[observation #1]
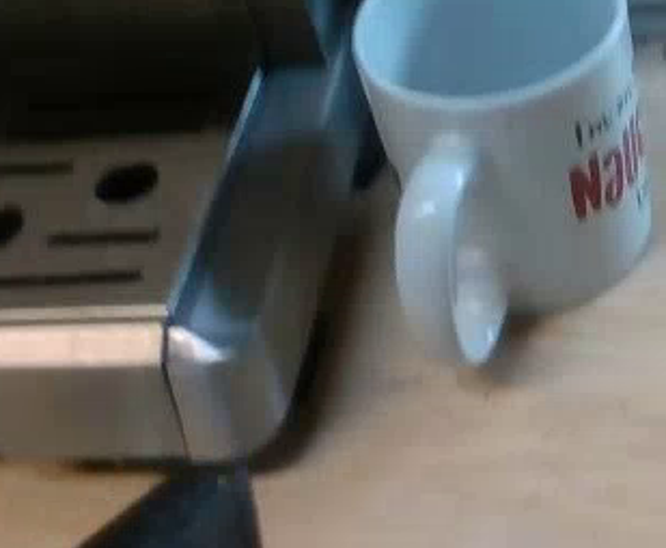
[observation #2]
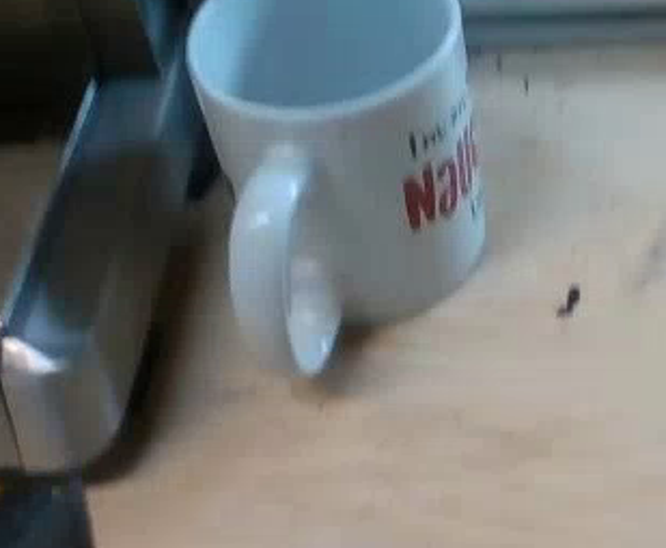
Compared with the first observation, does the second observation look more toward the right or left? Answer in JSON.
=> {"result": "right"}
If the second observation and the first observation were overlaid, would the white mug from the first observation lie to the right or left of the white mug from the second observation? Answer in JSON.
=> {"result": "right"}
